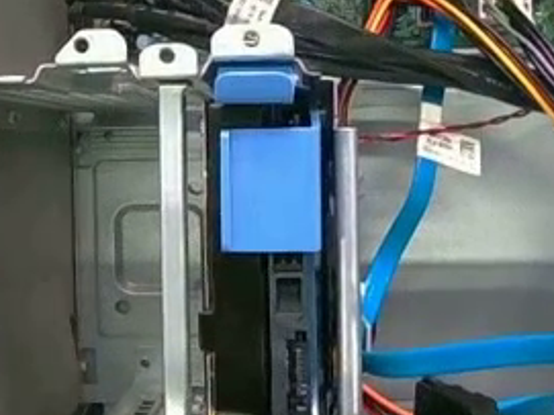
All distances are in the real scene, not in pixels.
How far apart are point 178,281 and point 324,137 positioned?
4.4 centimetres

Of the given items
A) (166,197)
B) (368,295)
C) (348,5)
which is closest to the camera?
(166,197)

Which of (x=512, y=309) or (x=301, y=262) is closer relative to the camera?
(x=301, y=262)

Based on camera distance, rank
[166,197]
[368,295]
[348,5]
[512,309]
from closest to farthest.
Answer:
[166,197], [368,295], [348,5], [512,309]

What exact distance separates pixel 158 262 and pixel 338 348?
0.514ft

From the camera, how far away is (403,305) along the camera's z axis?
33.3cm

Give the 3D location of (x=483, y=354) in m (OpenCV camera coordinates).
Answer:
(0.053, 0.038, 0.213)

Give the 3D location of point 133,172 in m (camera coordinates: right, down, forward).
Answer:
(-0.058, -0.014, 0.326)

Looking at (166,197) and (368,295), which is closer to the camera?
(166,197)

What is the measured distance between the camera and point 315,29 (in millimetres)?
241

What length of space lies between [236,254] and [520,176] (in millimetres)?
186

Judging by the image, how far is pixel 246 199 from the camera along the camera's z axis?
17.2 centimetres

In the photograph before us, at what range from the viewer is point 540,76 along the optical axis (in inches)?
10.12

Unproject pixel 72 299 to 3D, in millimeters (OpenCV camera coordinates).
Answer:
(-80, 36, 318)

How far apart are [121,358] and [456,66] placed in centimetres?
17.7

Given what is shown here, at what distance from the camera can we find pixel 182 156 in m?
0.175

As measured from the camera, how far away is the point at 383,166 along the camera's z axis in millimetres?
329

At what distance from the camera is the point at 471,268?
332 millimetres

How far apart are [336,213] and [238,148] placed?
28mm

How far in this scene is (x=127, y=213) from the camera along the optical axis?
32.8 centimetres

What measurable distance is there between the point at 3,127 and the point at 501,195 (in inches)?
7.69

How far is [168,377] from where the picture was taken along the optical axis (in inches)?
7.04

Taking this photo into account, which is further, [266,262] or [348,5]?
[348,5]
